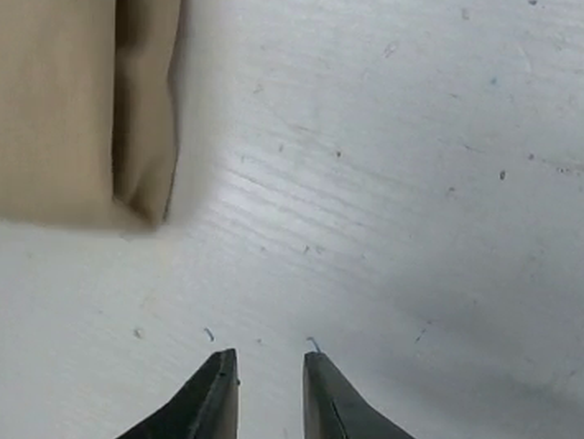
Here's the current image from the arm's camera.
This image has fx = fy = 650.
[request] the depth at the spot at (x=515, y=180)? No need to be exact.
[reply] about 17 cm
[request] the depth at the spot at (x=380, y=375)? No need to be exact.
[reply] about 19 cm
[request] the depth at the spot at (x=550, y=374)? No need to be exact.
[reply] about 17 cm
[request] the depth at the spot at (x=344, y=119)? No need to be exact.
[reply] about 19 cm
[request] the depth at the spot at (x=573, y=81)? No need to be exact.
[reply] about 16 cm
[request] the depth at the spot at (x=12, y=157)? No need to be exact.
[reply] about 21 cm
